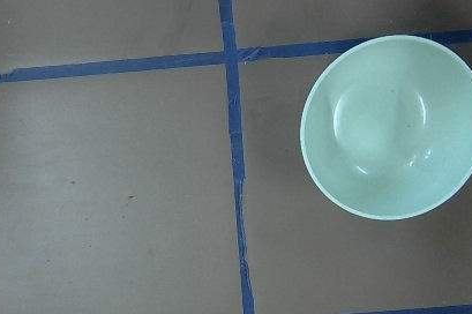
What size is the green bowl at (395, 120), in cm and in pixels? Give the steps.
Physical size ~ 13.5 cm
Opposite edges: (326, 195), (461, 60)
Size in pixels = sqrt((461 - 326)**2 + (195 - 60)**2) = 191 px
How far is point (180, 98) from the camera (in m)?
0.440
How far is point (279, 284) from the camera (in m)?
0.479
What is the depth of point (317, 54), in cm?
43.2
